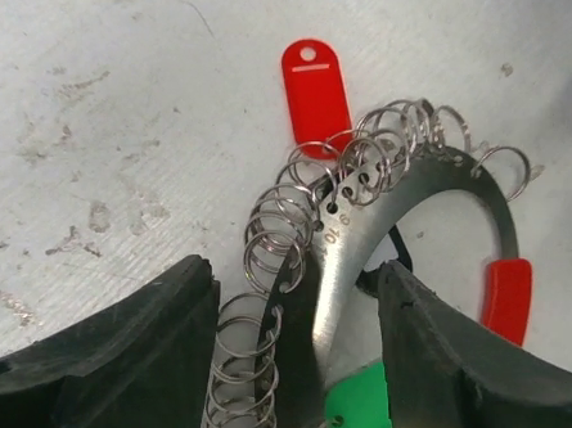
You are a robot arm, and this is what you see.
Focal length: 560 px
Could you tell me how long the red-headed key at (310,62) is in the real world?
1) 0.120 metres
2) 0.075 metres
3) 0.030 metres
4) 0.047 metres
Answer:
4)
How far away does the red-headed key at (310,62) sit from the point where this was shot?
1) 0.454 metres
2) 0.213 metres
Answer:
2)
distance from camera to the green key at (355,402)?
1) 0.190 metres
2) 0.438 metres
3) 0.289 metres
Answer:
1)
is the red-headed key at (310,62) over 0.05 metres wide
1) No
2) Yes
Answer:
1)
